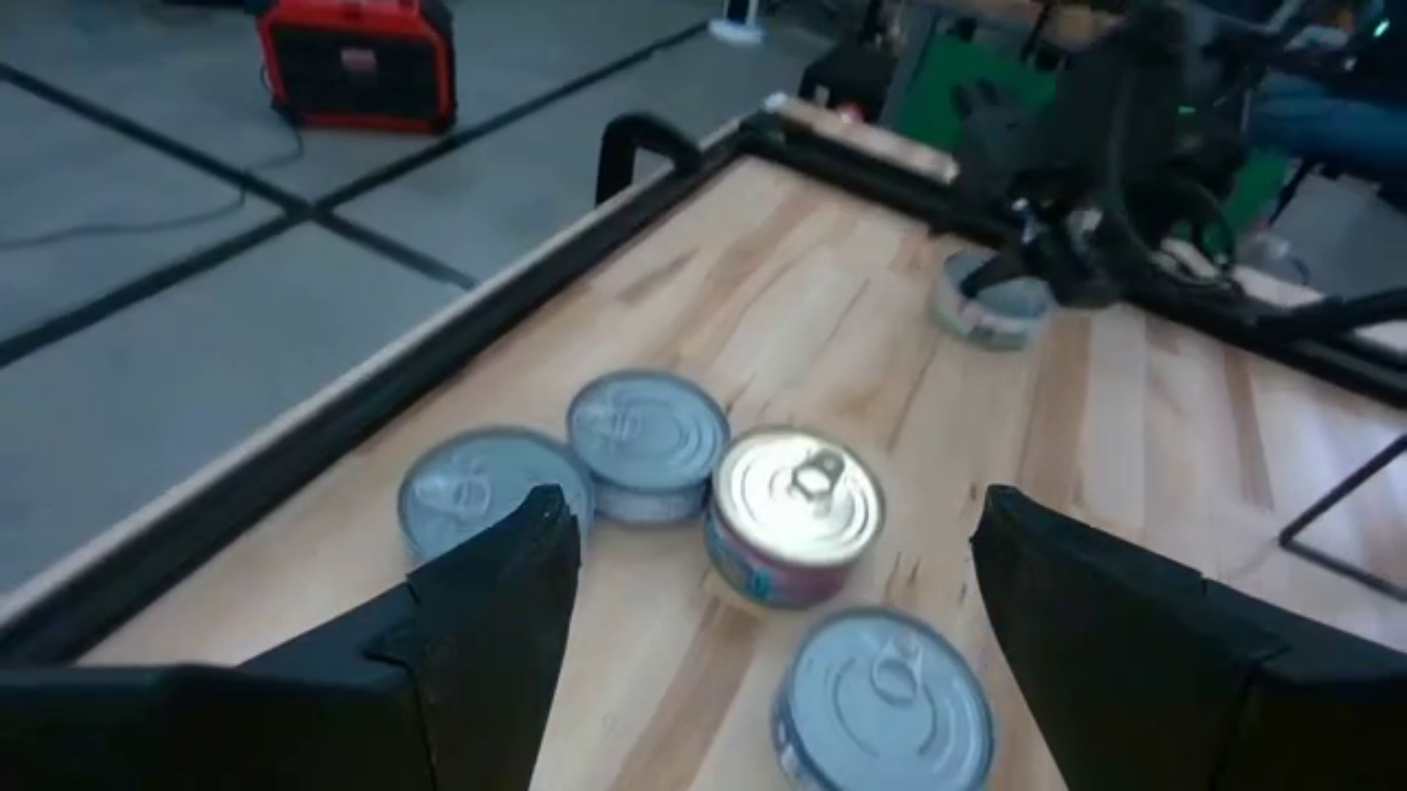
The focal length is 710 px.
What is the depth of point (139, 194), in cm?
188.9
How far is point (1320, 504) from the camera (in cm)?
46.9
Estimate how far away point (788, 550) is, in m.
0.324
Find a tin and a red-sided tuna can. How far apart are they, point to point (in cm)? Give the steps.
Tin: pixel (647, 425), depth ~ 38.2 cm
Red-sided tuna can: pixel (799, 497), depth ~ 35.1 cm
Difference across the image ~ 8.5 cm
Depth difference = 38.2 - 35.1 = 3.1 cm
Straight-line distance = sqrt(difference across the image**2 + depth difference**2) = sqrt(8.5**2 + 3.1**2) = 9.0 cm
